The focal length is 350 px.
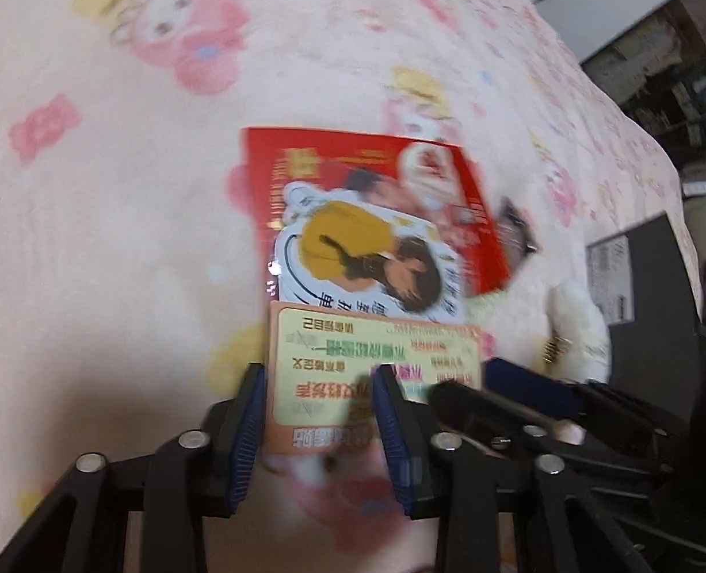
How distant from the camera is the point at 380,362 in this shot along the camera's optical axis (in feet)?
0.433

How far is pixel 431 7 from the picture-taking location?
236mm

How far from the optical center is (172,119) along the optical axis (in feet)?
0.349

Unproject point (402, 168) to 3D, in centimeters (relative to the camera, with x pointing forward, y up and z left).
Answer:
(16.3, 5.7, -2.5)

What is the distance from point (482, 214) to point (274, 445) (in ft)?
0.525

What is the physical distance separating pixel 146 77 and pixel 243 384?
0.119 m

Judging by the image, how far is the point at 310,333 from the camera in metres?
0.121

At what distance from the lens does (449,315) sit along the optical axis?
0.156m

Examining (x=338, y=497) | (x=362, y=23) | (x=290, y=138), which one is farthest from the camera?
(x=362, y=23)

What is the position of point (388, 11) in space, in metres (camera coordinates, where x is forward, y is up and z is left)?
(0.199, 0.198, -0.031)

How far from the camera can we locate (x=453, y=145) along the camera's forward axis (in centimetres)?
19.3

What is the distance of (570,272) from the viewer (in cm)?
25.8

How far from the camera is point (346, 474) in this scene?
11.4 cm

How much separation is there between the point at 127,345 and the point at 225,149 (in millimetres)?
77

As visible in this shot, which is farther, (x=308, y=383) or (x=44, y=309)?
(x=308, y=383)

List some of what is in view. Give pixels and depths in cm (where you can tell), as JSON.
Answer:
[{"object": "pale green card", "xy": [367, 358], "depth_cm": 12.9}, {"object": "dark box", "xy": [636, 277]}]

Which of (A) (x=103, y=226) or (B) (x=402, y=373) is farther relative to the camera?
(B) (x=402, y=373)

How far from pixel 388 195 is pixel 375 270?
37 millimetres
